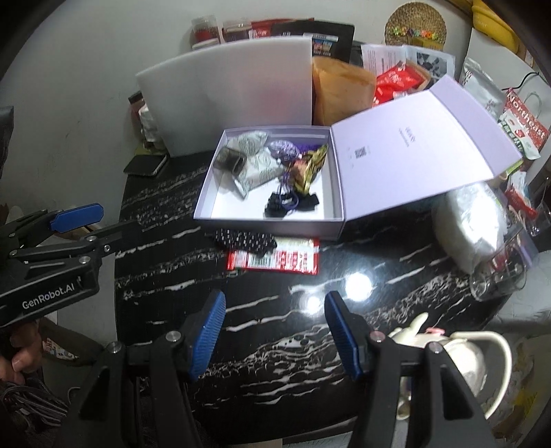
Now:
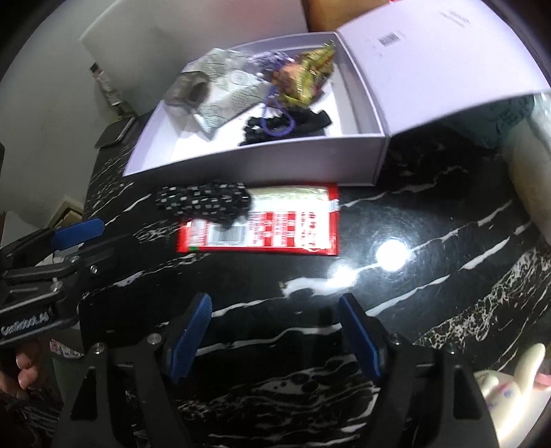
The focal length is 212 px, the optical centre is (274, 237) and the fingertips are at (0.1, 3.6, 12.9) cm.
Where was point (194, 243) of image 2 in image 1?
[239, 264]
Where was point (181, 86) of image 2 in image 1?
[223, 154]
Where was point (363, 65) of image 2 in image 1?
[341, 169]
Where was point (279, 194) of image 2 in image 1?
[289, 242]
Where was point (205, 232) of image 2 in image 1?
[246, 258]
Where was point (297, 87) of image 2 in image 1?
[303, 180]
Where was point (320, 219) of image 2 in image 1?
[309, 256]
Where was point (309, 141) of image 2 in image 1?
[305, 220]
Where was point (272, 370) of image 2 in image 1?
[284, 333]
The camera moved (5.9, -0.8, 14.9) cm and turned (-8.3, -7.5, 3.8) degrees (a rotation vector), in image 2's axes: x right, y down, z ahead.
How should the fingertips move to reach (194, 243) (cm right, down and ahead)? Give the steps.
Same point in image 1: (239, 264)
Lens distortion: small
Corrected for the turn = (239, 264) rotated by (8.3, 7.5, -3.8) degrees = (268, 234)
Shift in x = 268 − 194 = 74 px
Pixels from centre = 268 − 274 = -6 px
Depth = (focal length × move right − pixels from centre × move ahead) ÷ shift = (212 × 5.9 − (-6) × 14.9) ÷ 74 = (1250.8 − (-89.4)) ÷ 74 = 1340.2 ÷ 74 = 18.1 cm
Right of the camera ≈ -7.2 cm
Down from the camera ≈ 0.5 cm
From the fingertips = (right, down, depth) − fingertips = (-7.2, 0.5, 18.1) − (0.1, 3.6, 12.9) = (-7.3, -3.1, 5.2) cm
Between the fingers? no
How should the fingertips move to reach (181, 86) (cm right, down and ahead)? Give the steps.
Same point in image 1: (223, 154)
Lens distortion: too large to triangulate
Depth by eye ≈ 18.5 cm
Right of the camera ≈ -11.0 cm
Down from the camera ≈ -17.9 cm
From the fingertips = (right, down, depth) − fingertips = (-11.0, -17.9, 18.5) − (0.1, 3.6, 12.9) = (-11.1, -21.5, 5.6) cm
Between the fingers? no
